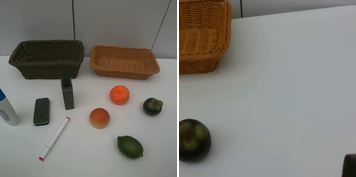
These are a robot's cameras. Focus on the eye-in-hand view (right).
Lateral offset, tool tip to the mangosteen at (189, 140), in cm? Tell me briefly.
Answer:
Best guess: 4.5 cm left.
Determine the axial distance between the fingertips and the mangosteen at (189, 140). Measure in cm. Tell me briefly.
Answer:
About 23.6 cm, forward only.
